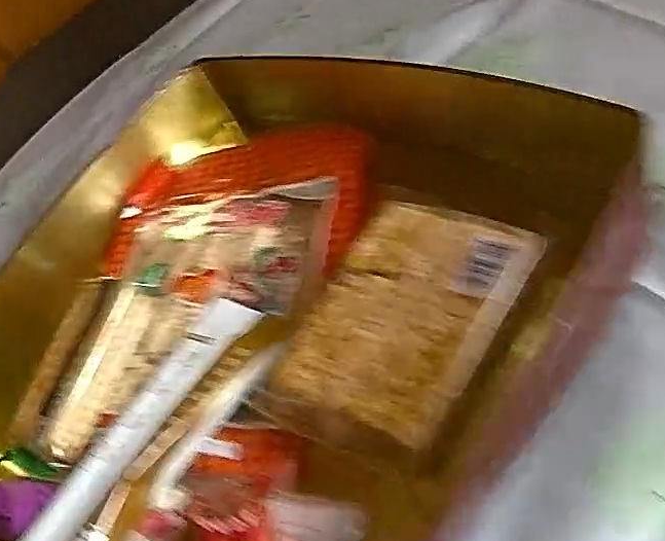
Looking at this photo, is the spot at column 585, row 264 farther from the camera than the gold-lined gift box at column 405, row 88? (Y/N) N.
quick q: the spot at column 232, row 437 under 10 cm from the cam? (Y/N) N.
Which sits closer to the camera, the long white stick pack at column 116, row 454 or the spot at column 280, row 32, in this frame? The long white stick pack at column 116, row 454.
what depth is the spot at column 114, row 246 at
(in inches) Approx. 14.2 in.
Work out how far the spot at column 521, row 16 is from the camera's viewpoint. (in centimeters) Approx. 36.4 cm.
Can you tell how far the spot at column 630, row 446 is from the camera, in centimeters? Approx. 19.4 cm.
